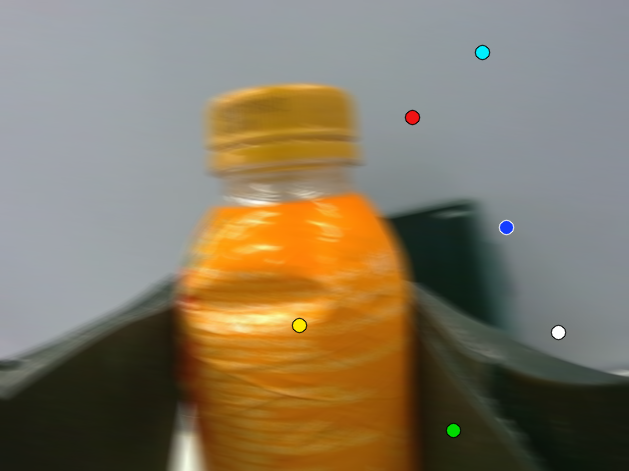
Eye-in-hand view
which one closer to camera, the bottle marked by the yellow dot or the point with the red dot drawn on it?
When the bottle marked by the yellow dot and the point with the red dot drawn on it are compared by distance to the camera, the closer is the bottle marked by the yellow dot.

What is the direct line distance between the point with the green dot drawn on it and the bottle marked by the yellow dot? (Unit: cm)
Straight-line distance, the point with the green dot drawn on it to the bottle marked by the yellow dot: 4cm.

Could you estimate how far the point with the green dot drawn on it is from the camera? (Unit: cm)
Measured from the camera, the point with the green dot drawn on it is 9cm away.

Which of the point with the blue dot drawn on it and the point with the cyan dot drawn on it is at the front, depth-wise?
Between the point with the blue dot drawn on it and the point with the cyan dot drawn on it, the lens is nearest to the point with the cyan dot drawn on it.

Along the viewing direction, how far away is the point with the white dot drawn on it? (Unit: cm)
The distance from the camera to the point with the white dot drawn on it comes out to 62cm.

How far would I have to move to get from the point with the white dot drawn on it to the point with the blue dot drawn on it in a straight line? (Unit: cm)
From the point with the white dot drawn on it to the point with the blue dot drawn on it it is 19cm.

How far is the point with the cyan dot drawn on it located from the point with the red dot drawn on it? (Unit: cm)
The segment joining the point with the cyan dot drawn on it and the point with the red dot drawn on it has a length of 10cm.

